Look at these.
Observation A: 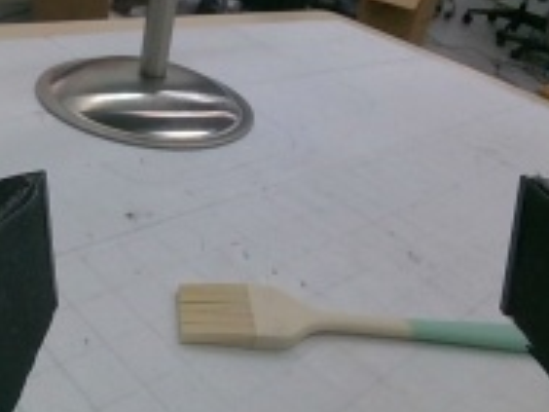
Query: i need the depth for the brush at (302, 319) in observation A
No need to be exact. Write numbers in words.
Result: Twenty-seven centimetres.
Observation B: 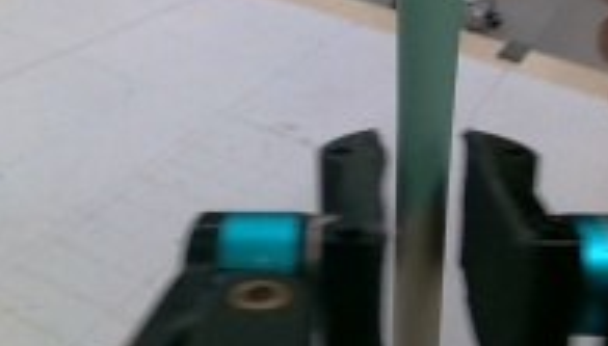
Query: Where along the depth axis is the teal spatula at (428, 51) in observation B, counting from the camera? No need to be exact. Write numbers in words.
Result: Nine centimetres.
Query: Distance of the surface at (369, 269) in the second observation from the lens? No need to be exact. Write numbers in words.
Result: Eight centimetres.
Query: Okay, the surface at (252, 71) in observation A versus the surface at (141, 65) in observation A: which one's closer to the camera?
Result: The surface at (141, 65) in observation A.
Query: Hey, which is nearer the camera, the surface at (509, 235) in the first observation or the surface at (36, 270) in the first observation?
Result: The surface at (36, 270) in the first observation.
